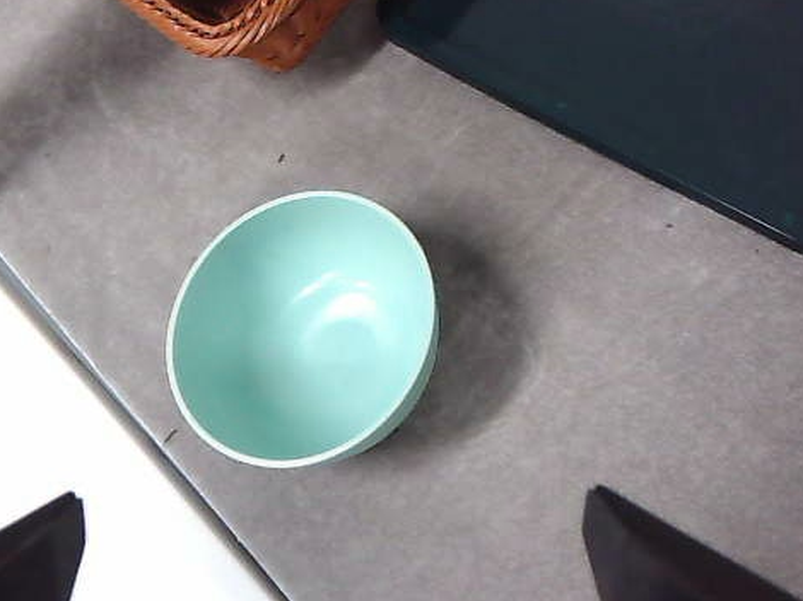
Quick one: lateral offset from the jaws to the teal bowl at 306,333? 14 mm left
How far does the hand have to reach forward to get level with the teal bowl at 306,333? 239 mm
